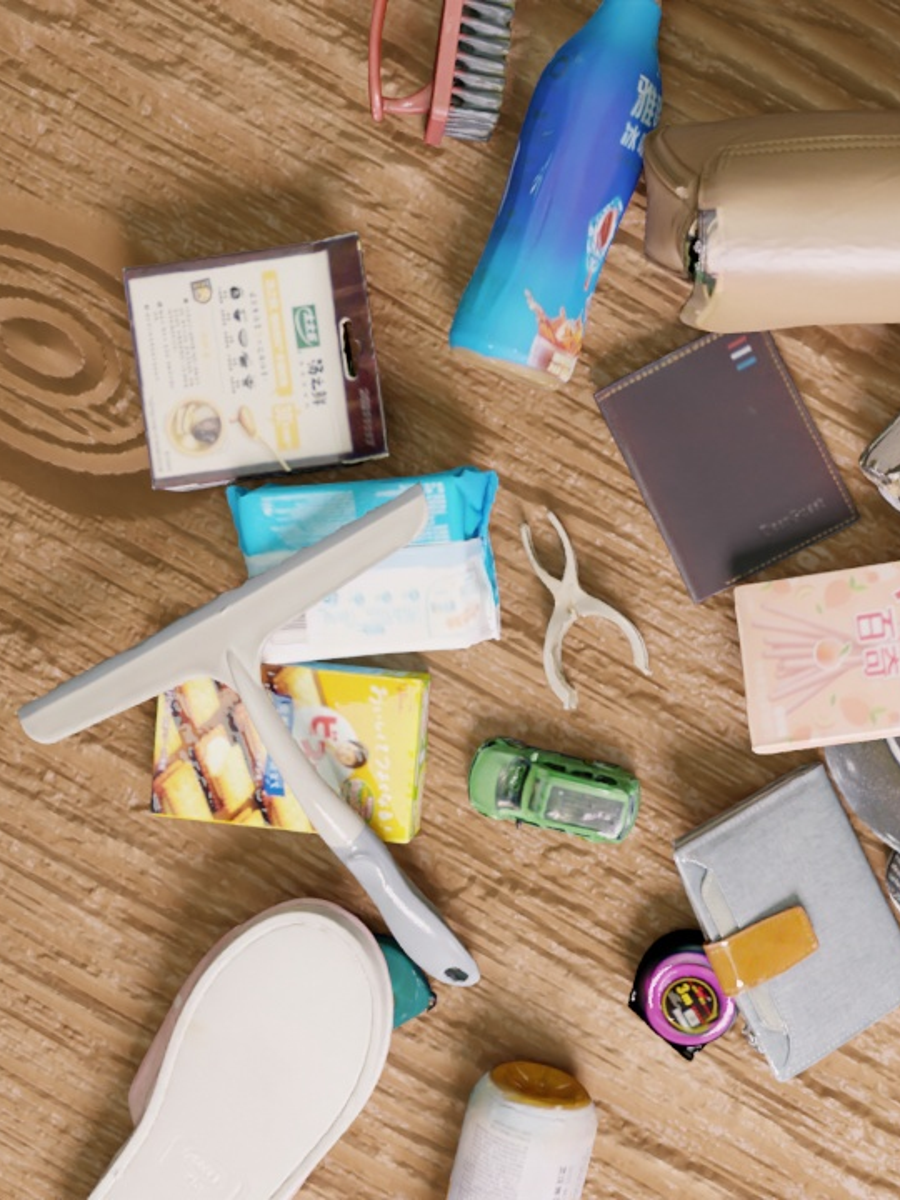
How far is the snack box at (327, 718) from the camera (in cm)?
80.1
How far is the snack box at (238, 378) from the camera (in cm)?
77.9
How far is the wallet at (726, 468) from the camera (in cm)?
78.4
